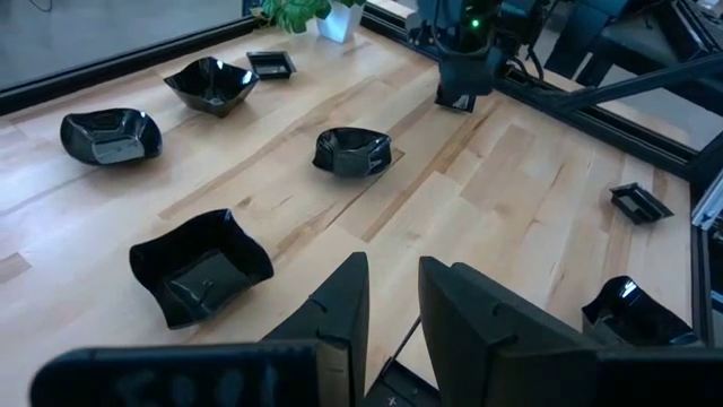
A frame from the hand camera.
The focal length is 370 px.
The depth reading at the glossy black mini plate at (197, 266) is thirty-two centimetres.
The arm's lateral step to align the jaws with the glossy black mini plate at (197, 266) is sixteen centimetres to the left.
